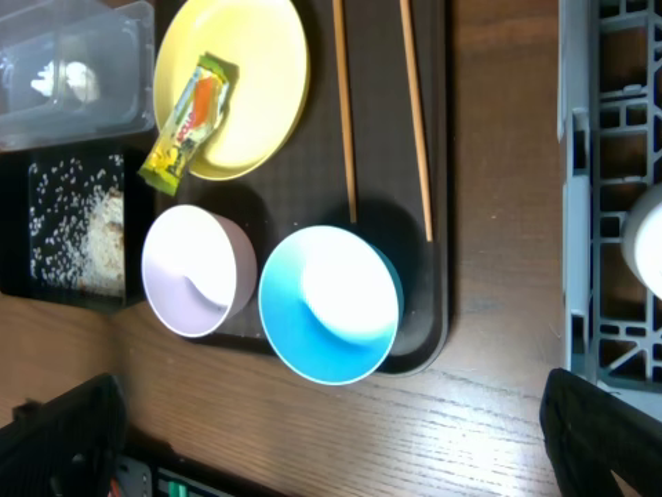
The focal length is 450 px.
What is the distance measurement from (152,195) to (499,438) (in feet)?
1.323

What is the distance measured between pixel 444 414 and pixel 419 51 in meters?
0.277

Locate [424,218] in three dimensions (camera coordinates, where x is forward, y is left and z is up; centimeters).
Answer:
(34.2, -7.1, 2.3)

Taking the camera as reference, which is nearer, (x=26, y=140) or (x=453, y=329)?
(x=453, y=329)

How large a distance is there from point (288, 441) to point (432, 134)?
300 millimetres

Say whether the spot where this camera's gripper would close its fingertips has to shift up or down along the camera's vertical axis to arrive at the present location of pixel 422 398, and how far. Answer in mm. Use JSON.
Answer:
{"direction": "down", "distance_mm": 83}

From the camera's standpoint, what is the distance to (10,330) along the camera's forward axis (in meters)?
0.645

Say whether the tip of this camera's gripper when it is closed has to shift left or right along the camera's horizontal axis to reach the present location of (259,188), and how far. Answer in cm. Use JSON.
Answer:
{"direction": "left", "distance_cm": 6.4}

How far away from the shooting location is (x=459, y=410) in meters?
0.339

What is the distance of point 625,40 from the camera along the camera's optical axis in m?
0.273

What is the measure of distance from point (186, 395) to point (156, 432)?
0.074 meters

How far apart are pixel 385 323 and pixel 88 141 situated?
41.5 centimetres

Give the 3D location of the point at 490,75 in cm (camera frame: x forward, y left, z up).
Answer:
(31.7, -11.3, 12.3)

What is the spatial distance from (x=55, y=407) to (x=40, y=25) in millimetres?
606

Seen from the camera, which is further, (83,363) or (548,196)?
(83,363)

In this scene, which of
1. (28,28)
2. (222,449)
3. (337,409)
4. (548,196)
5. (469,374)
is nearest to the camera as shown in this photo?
(548,196)

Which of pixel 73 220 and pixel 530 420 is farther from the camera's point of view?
pixel 73 220

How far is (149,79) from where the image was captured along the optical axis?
47.7cm

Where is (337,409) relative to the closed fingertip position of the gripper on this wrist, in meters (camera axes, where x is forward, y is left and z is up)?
(0.295, -0.007, -0.105)

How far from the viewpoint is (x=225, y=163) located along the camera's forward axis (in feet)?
1.413

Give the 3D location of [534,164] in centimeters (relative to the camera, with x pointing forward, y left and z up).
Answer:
(30.7, -13.9, 5.7)

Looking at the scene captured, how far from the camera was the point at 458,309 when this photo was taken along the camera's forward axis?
0.336 metres

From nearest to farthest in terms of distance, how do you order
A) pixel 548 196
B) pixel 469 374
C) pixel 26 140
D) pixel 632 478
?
pixel 632 478 < pixel 548 196 < pixel 469 374 < pixel 26 140

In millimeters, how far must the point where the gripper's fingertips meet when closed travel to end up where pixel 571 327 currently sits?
167

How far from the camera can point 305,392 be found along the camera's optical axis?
0.405 metres

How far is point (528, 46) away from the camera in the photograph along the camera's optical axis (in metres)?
0.304

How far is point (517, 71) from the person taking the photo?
0.308 m
